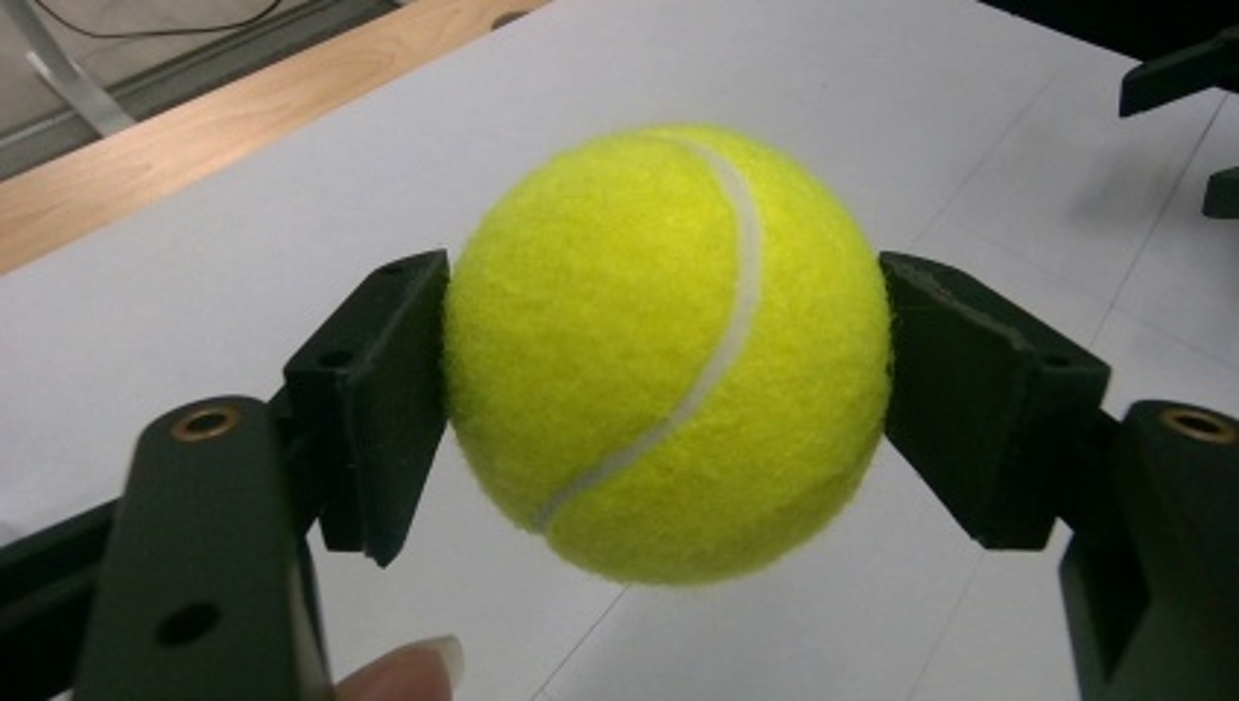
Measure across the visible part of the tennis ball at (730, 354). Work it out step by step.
Actual span ≈ 6.6 cm
Opposite edges: (445, 354), (889, 354)
Span in the image = 889 - 445 = 444 px
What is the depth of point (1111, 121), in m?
0.407
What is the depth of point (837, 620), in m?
0.218
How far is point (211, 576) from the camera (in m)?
0.054
